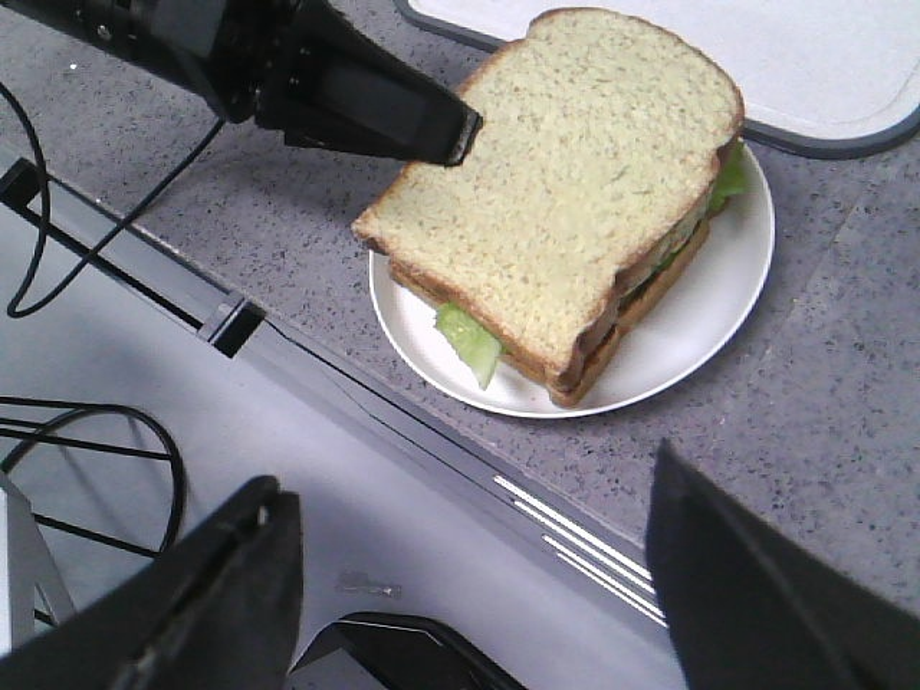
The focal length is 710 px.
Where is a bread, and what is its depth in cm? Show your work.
Location: (582, 183)
Opposite edges: (467, 310), (678, 38)
Apparent size = √((678 − 467)² + (310 − 38)²) = 344 px
Real size ≈ 13.8 cm
Distance from the camera = focal length × real size ÷ apparent size = 710 × 13.8 ÷ 344 = 28.5 cm
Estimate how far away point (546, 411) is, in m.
0.292
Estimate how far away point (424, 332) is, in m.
0.336
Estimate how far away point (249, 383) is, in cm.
148.1
